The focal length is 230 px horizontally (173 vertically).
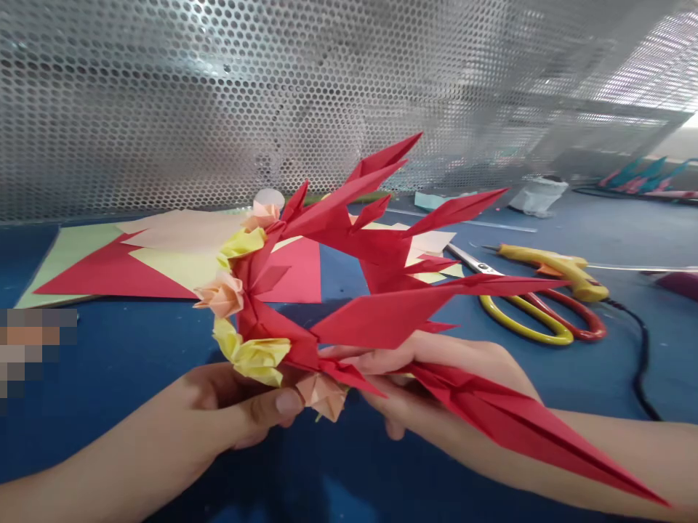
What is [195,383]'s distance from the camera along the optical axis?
4.67 inches

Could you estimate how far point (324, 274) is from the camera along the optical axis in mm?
293

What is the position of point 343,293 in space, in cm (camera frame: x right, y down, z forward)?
(-0.8, 5.0, 27.3)

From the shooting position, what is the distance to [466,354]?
11.5 centimetres

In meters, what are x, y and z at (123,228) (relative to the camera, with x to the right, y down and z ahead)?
(-0.352, -0.068, 0.310)

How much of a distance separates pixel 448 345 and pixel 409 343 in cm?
1.7

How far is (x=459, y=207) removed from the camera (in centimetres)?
17.1

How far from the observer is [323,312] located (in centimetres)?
24.1

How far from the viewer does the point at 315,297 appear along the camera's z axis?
0.853 ft

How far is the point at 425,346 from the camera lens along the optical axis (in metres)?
0.116

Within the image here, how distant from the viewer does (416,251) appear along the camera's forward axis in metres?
0.379

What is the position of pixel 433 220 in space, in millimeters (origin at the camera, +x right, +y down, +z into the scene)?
(60, -40, 180)

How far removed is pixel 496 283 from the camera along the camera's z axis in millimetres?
157
